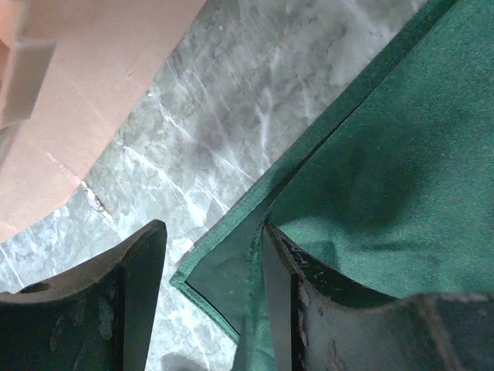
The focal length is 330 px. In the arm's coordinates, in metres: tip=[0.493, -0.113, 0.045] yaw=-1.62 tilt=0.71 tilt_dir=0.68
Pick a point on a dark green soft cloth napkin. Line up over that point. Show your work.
Dark green soft cloth napkin: at (407, 191)
Going straight down, the gripper lands at: (242, 203)
Error right in the image ≈ 0.073 m
Error up in the image ≈ 0.022 m
Image right, in the arm's axes = (cos(yaw), sin(yaw)) = (cos(-1.62), sin(-1.62)) = (-0.049, -0.999)
Image up, in the arm's axes = (-sin(yaw), cos(yaw)) = (0.999, -0.049)
Move = error right × image right + error up × image up = 0.073 × (-0.049, -0.999) + 0.022 × (0.999, -0.049) = (0.018, -0.074) m
New position = tip + move = (0.493, -0.113) + (0.018, -0.074) = (0.511, -0.187) m
Length of the move = √(0.018² + (-0.074)²) = 0.076 m
Lined up to begin with (within 0.02 m)? 0.076 ≥ 0.02, so no
